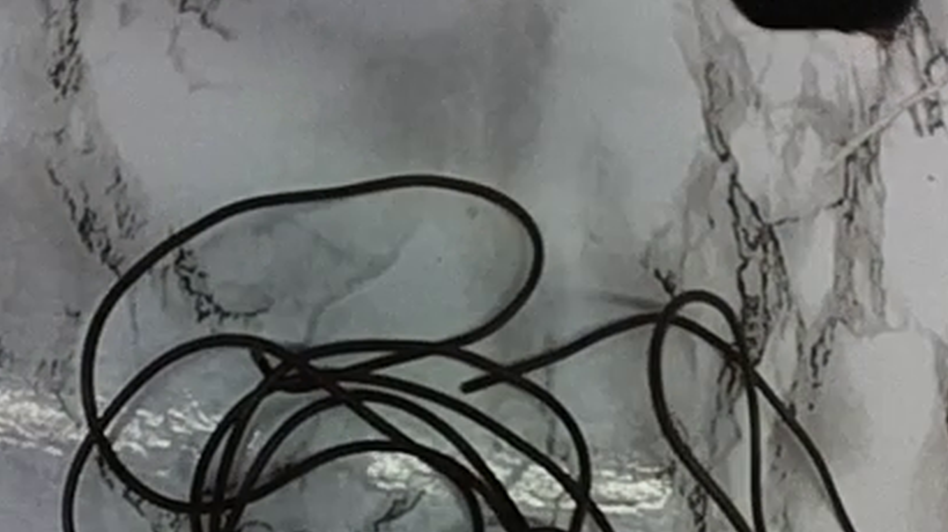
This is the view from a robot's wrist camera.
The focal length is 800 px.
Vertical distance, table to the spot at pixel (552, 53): 0 centimetres
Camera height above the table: 13 centimetres
